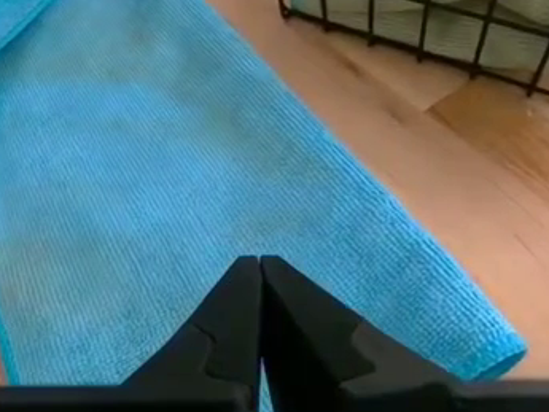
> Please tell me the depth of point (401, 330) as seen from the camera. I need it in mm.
Point (401, 330) sits about 177 millimeters away.
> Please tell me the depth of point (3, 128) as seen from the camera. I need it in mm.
Point (3, 128) sits about 244 millimeters away.
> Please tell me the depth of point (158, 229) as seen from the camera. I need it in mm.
Point (158, 229) sits about 211 millimeters away.
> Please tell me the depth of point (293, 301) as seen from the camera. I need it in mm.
Point (293, 301) sits about 82 millimeters away.
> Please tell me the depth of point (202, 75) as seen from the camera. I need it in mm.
Point (202, 75) sits about 248 millimeters away.
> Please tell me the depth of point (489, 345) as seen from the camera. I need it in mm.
Point (489, 345) sits about 166 millimeters away.
